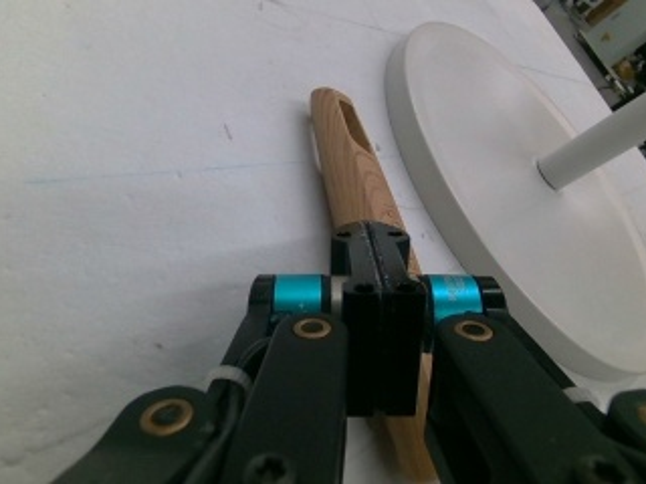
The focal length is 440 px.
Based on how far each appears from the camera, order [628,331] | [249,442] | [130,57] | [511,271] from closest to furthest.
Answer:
[249,442]
[130,57]
[511,271]
[628,331]

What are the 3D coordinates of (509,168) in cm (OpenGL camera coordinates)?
(9.0, 3.5, -21.0)

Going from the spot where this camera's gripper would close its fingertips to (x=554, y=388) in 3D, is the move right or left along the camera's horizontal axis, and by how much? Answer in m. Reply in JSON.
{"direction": "right", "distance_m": 0.021}

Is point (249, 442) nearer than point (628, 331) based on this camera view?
Yes

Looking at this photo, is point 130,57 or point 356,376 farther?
point 130,57

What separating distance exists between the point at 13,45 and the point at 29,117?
2.1 cm

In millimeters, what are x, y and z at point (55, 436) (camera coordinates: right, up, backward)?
(-45, -33, -73)

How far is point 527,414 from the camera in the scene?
0.053 m

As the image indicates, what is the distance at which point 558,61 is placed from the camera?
442 mm

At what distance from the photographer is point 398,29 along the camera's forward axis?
238 millimetres

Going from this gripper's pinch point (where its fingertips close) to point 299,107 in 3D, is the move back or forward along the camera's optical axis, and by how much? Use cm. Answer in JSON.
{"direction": "forward", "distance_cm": 4.0}

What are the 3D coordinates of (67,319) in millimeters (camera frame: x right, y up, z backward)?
(-48, -15, -82)

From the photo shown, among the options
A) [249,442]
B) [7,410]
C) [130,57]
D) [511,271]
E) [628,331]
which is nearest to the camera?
[249,442]

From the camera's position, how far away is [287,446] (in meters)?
0.049

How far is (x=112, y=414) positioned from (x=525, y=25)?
0.489m

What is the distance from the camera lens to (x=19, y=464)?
0.069m

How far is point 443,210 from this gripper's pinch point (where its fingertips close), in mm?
67

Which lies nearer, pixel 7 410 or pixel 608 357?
pixel 7 410

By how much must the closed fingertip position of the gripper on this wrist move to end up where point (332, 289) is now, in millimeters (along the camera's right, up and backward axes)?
(-8, -2, 30)

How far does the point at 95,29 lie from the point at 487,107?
0.186 metres

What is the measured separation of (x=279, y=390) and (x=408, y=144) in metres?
0.138

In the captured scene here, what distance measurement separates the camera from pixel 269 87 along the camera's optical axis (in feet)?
0.489

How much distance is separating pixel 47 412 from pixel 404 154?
5.71 inches

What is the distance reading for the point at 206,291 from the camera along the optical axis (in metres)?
0.101

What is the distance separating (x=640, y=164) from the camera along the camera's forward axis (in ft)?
1.461

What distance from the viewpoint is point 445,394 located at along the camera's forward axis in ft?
0.229
